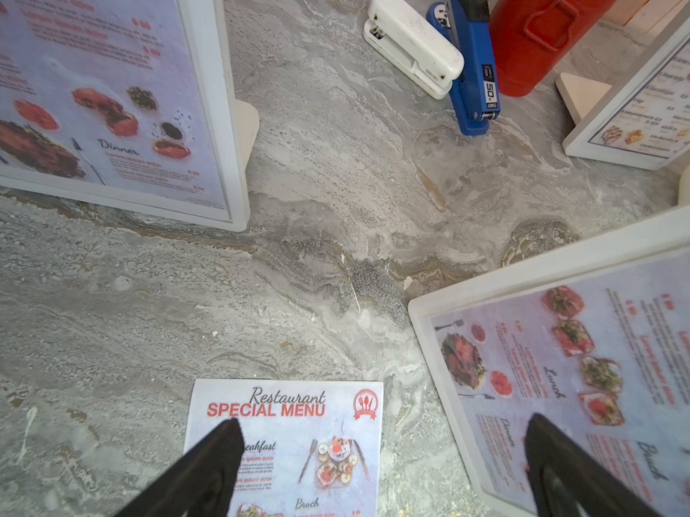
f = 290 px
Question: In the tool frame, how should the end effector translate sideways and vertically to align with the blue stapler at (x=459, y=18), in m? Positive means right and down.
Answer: 0.076, -0.161

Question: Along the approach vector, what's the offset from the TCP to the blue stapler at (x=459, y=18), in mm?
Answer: 292

